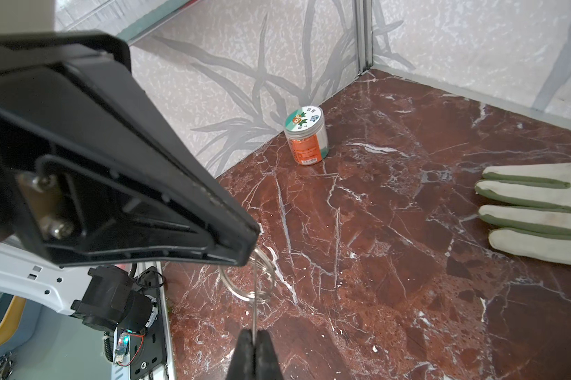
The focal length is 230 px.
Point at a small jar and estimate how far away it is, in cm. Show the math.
Pixel: (306, 136)
Edge pixels: (287, 139), (326, 132)
Size in the image = sqrt((326 - 287)^2 + (139 - 132)^2) = 40 px
Physical size ≈ 8.0 cm
Depth = focal length * physical size / size in the image = 230 * 8.0 / 40 = 46.0 cm
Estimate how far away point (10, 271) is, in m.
0.30
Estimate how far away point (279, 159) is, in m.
0.57
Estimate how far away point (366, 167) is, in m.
0.46
